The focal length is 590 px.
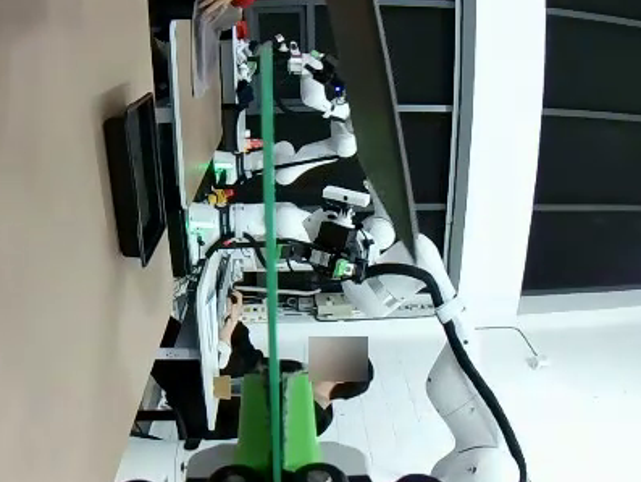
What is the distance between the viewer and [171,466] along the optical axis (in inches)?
35.32

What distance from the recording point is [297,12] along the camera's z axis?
4.321m

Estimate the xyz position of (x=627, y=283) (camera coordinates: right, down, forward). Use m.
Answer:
(3.161, 0.426, 5.439)

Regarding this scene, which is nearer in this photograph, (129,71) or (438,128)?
(129,71)

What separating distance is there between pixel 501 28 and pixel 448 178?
137.4 cm

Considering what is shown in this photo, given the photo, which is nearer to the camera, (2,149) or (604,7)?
(2,149)

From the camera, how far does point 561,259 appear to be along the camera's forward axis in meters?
5.275

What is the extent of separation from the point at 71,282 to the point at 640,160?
5.543 meters

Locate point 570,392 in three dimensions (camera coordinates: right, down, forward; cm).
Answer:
(198.7, 117.5, 422.4)

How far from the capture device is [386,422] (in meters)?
4.137

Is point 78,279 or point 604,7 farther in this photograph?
point 604,7

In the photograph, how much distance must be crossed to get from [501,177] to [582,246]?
125.3cm

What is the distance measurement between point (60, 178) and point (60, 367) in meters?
0.163

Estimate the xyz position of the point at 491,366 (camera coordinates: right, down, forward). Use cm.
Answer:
(141.5, 101.9, 459.5)

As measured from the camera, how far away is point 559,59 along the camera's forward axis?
451.2cm

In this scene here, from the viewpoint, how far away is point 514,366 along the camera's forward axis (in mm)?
4561

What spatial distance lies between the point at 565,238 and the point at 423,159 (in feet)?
5.300

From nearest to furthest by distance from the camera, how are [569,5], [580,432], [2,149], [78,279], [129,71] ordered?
[2,149] → [78,279] → [129,71] → [580,432] → [569,5]

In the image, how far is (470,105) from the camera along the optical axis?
4.498m

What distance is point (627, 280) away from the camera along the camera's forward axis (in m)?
5.429

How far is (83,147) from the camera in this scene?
0.529 m

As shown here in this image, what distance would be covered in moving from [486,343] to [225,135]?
9.797 feet

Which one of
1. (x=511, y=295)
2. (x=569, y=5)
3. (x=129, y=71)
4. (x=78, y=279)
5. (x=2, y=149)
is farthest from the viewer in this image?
(x=511, y=295)
